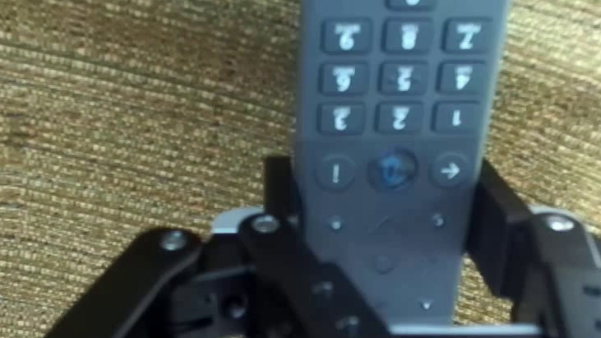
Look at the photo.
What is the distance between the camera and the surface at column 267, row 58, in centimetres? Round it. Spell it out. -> Seventeen centimetres
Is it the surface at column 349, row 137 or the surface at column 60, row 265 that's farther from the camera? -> The surface at column 60, row 265
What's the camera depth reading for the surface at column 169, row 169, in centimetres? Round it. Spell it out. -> Eighteen centimetres
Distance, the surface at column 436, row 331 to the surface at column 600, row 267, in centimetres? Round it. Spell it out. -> Three centimetres
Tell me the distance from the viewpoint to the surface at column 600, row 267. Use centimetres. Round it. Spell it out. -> Eleven centimetres
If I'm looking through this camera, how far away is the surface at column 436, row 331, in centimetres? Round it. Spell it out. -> Ten centimetres
